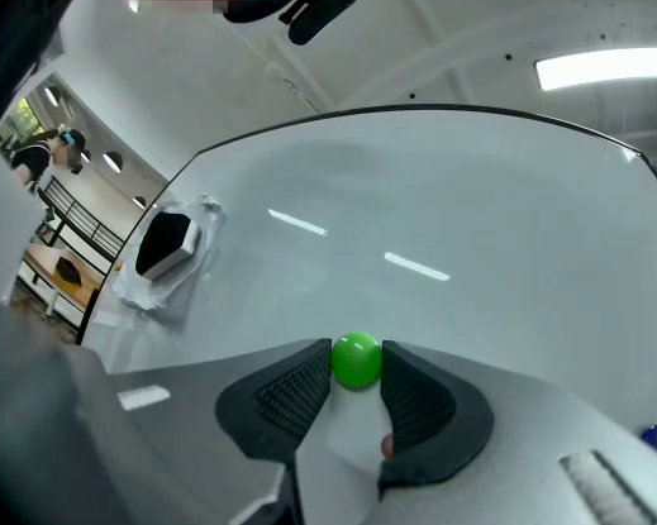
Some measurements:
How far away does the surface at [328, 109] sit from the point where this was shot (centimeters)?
205.9 cm.
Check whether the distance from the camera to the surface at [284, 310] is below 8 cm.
No.
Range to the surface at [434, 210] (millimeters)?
136 mm.
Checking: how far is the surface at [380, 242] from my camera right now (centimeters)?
14.1 cm.
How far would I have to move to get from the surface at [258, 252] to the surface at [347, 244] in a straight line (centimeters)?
8.9 cm.
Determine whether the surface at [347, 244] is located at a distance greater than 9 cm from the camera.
Yes.
